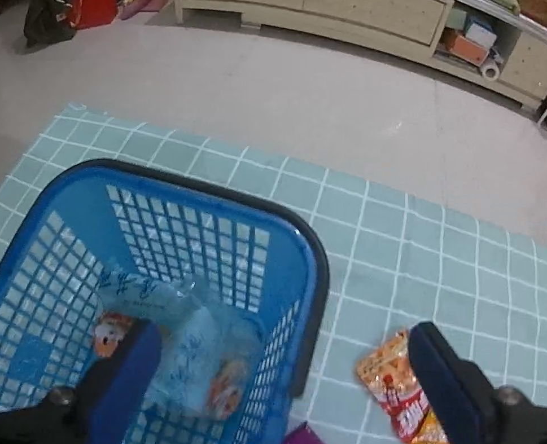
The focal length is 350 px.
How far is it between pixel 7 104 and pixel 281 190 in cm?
140.7

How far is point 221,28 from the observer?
1.304 metres

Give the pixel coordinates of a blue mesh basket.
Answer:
[17,293]

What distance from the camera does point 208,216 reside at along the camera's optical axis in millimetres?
197

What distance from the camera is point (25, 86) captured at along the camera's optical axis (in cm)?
111.1

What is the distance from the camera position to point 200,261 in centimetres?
22.1

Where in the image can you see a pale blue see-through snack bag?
[191, 354]

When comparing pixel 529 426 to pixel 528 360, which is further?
pixel 528 360

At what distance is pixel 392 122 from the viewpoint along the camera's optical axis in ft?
3.478

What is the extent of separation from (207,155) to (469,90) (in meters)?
1.348

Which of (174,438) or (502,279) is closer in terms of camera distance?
(174,438)

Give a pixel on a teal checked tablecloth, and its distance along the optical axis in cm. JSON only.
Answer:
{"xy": [452, 253], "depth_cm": 30.2}

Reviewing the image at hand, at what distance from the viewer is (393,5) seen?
105.9cm

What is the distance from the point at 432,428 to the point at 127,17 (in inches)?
73.48

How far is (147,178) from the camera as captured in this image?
178mm

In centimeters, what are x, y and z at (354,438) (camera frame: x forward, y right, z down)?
(21.5, 5.8, 16.0)

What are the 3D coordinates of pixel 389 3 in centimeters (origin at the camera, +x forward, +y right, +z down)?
(105.9, 42.5, -82.2)

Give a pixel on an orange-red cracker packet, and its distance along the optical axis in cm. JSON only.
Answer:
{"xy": [386, 376], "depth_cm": 23.6}

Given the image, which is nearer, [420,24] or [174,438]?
[174,438]

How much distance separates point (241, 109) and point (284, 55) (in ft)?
1.167

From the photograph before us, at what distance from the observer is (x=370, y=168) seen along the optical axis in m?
0.950
